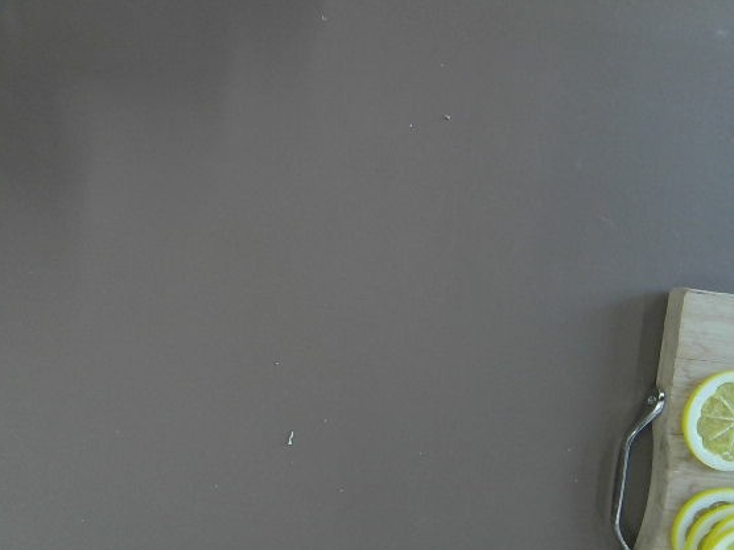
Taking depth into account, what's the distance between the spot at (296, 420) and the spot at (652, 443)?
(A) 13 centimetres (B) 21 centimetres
B
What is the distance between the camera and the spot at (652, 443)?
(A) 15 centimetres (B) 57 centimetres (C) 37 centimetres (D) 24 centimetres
C
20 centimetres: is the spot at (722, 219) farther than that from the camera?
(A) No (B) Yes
B
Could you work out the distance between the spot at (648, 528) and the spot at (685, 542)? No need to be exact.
2 centimetres
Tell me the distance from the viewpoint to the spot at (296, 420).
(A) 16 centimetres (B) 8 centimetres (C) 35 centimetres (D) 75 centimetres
C
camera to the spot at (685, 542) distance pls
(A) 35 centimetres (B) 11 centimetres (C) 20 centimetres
A
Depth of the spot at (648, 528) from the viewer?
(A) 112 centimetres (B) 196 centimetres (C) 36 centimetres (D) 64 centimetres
C
